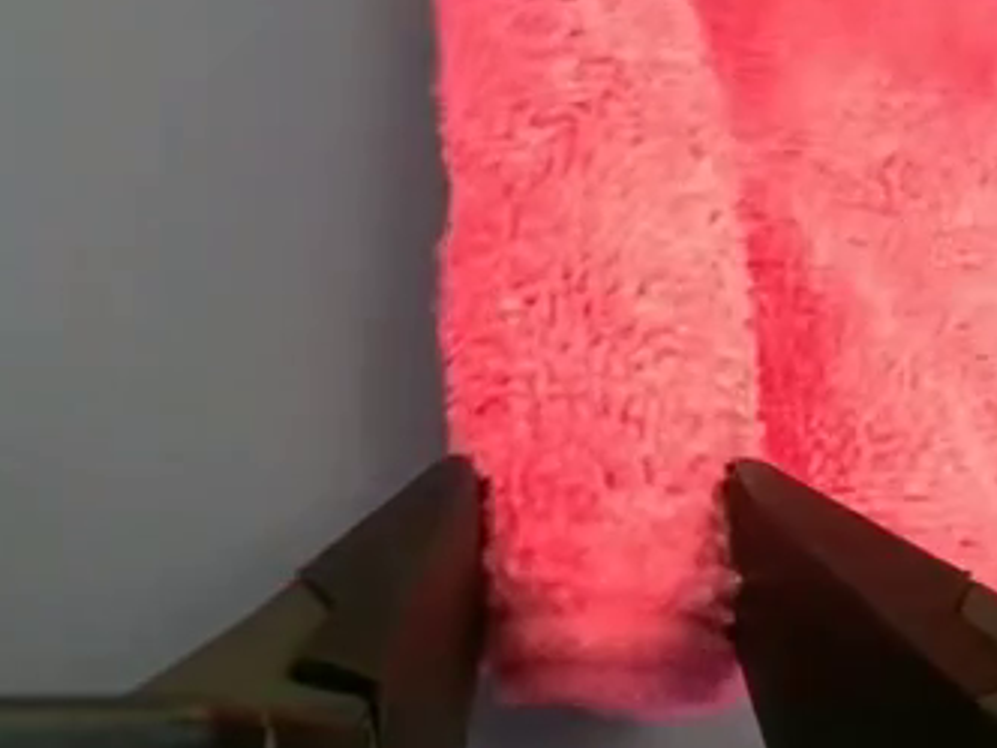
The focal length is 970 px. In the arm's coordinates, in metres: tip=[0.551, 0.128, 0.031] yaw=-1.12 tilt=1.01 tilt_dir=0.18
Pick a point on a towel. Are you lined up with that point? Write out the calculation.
Towel: pixel (785, 268)
Spot straight below the gripper: (590, 499)
Error right in the image ≈ 0.043 m
Error up in the image ≈ 0.052 m
Image right, in the arm's axes = (cos(yaw), sin(yaw)) = (cos(-1.12), sin(-1.12)) = (0.436, -0.900)
Image up, in the arm's axes = (-sin(yaw), cos(yaw)) = (0.900, 0.436)
Move = error right × image right + error up × image up = 0.043 × (0.436, -0.900) + 0.052 × (0.900, 0.436) = (0.066, -0.016) m
Goal = tip + move = (0.551, 0.128) + (0.066, -0.016) = (0.617, 0.112) m
Length of the move = √(0.066² + (-0.016)²) = 0.068 m
Lined up (within 0.02 m)? 0.068 ≥ 0.02, so no
